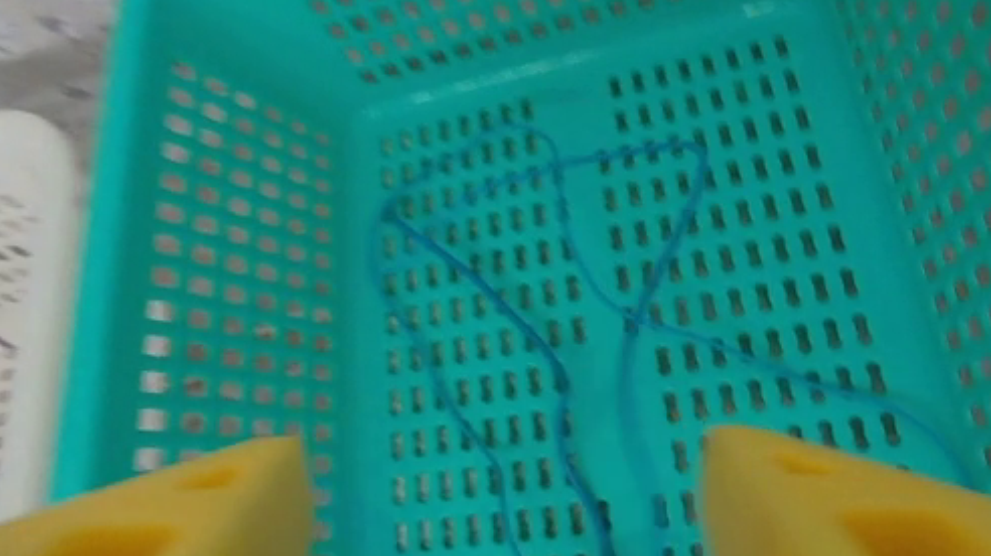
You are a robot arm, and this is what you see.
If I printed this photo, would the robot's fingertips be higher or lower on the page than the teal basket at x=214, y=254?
lower
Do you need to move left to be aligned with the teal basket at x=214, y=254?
yes
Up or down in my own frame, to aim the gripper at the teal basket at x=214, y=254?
down
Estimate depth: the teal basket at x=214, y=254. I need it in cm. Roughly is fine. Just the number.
26
